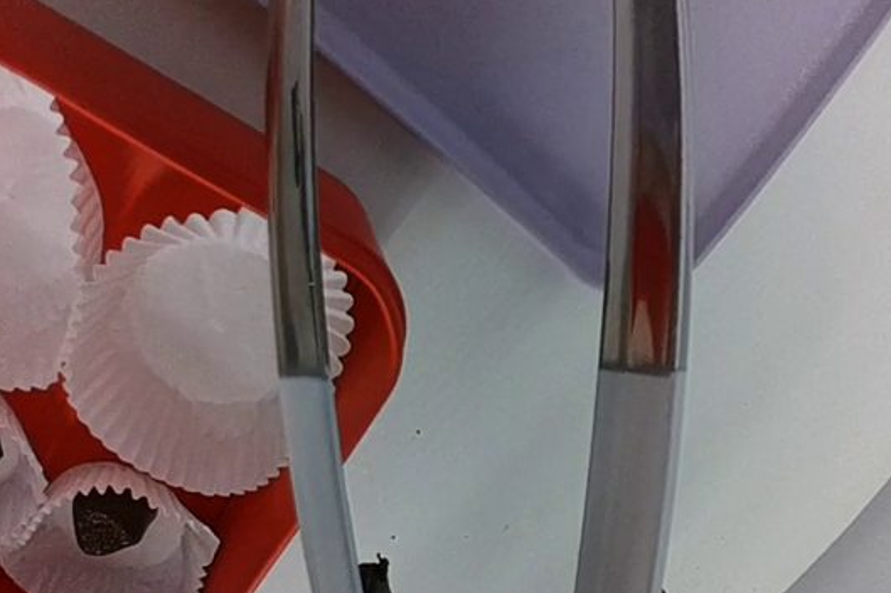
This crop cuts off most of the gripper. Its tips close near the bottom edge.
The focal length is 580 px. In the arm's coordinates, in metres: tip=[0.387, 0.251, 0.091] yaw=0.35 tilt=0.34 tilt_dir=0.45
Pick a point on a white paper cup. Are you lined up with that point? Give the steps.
White paper cup: at (170, 376)
Going straight down, the gripper lands at: (390, 351)
Error right in the picture ≈ -0.064 m
Error up in the picture ≈ 0.008 m, ignoring height (the point only appears below the landing spot because of the viewpoint)
Picture right, in the arm's axes = (cos(yaw), sin(yaw)) = (cos(0.35), sin(0.35)) = (0.939, 0.343)
Picture up, in the arm's axes = (-sin(yaw), cos(yaw)) = (-0.343, 0.939)
Move = error right × picture right + error up × picture up = -0.064 × (0.939, 0.343) + 0.008 × (-0.343, 0.939) = (-0.063, -0.014) m
Target = tip + move = (0.387, 0.251) + (-0.063, -0.014) = (0.324, 0.237) m
Distance to move = √((-0.063)² + (-0.014)²) = 0.065 m
Lined up (within 0.02 m)? 0.065 ≥ 0.02, so no
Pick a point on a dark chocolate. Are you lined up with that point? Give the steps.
Dark chocolate: at (112, 521)
Going straight down, the gripper lands at: (390, 351)
Error right in the picture ≈ -0.097 m
Error up in the picture ≈ -0.032 m
Picture right, in the arm's axes = (cos(yaw), sin(yaw)) = (cos(0.35), sin(0.35)) = (0.939, 0.343)
Picture up, in the arm's axes = (-sin(yaw), cos(yaw)) = (-0.343, 0.939)
Move = error right × picture right + error up × picture up = -0.097 × (0.939, 0.343) + (-0.032) × (-0.343, 0.939) = (-0.080, -0.063) m
Target = tip + move = (0.387, 0.251) + (-0.080, -0.063) = (0.307, 0.188) m
Distance to move = √((-0.080)² + (-0.063)²) = 0.102 m
Lined up (within 0.02 m)? 0.102 ≥ 0.02, so no
